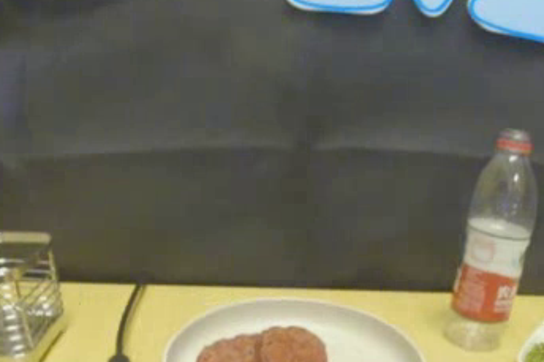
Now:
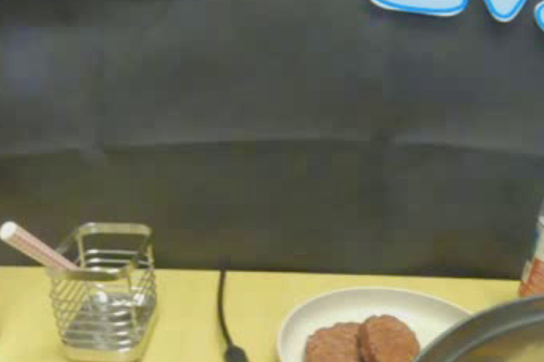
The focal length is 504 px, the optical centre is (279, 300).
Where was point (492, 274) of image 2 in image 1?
[423, 286]
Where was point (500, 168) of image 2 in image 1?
[432, 171]
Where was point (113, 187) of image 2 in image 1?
[34, 198]
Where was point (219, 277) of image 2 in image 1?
[134, 290]
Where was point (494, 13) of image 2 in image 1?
[422, 8]
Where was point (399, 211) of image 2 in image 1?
[324, 220]
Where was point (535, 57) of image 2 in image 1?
[470, 53]
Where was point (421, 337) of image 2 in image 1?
[334, 350]
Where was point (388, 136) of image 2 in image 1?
[308, 141]
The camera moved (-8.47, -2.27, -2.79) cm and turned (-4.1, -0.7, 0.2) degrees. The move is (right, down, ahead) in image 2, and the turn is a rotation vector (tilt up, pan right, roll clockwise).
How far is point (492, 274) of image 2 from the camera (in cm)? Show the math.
In image 1: (423, 286)
Lens distortion: too large to triangulate
Depth by eye ≈ 63.9 cm
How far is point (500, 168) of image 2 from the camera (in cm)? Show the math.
In image 1: (432, 171)
Lens distortion: too large to triangulate
Depth by eye ≈ 54.6 cm
